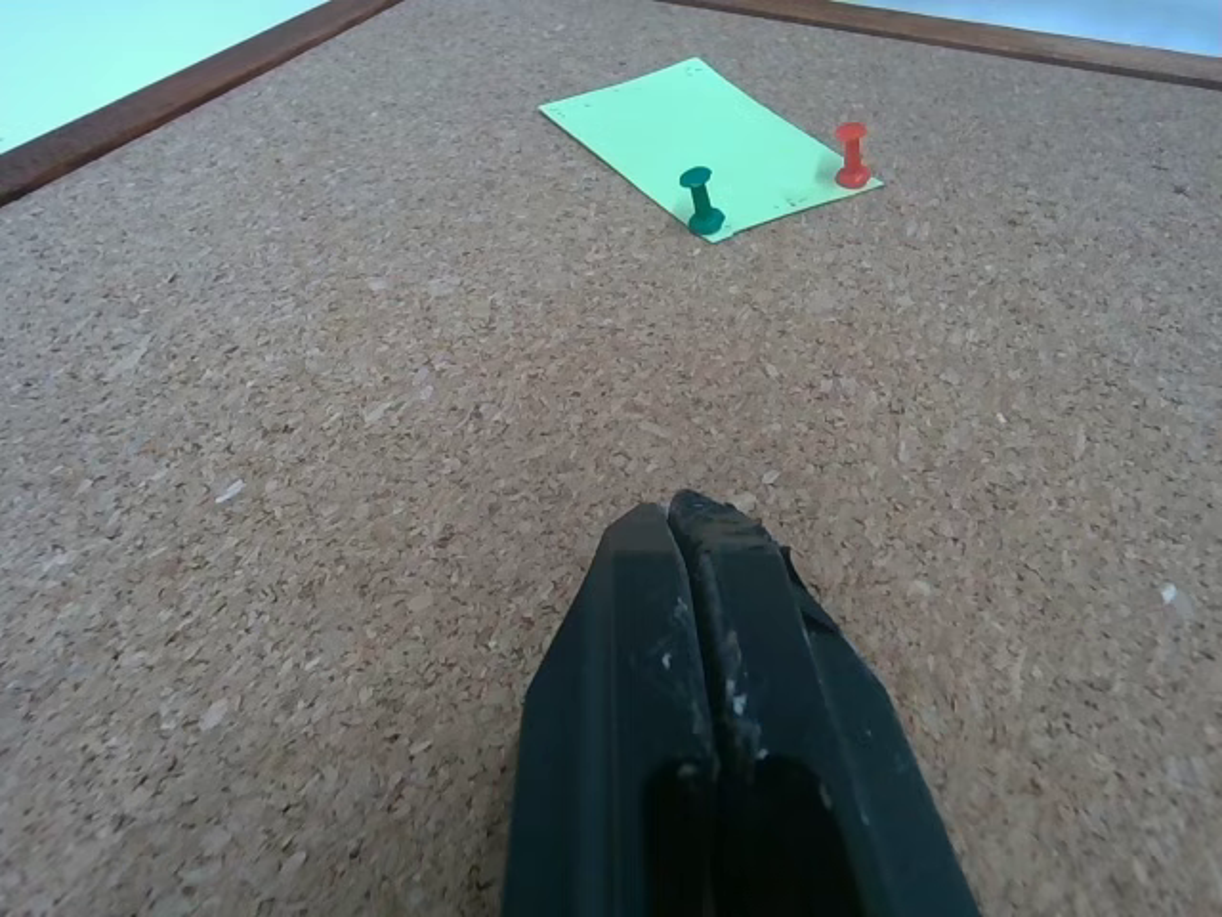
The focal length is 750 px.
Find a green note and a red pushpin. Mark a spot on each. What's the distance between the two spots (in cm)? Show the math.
Green note: pixel (695, 142), depth ≈ 18.5 cm
Red pushpin: pixel (852, 153), depth ≈ 17.0 cm
Gap in the image plane ≈ 3.5 cm
Depth gap = 18.5 − 17.0 = 1.5 cm
Straight-line distance = √(gap in the image plane² + depth gap²) = √(3.5² + 1.5²) = 3.8 cm
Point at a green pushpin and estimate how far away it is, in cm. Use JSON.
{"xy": [701, 201], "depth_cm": 15.7}
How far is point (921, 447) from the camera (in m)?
0.118
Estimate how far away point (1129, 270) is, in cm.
15.0
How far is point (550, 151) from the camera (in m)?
0.183
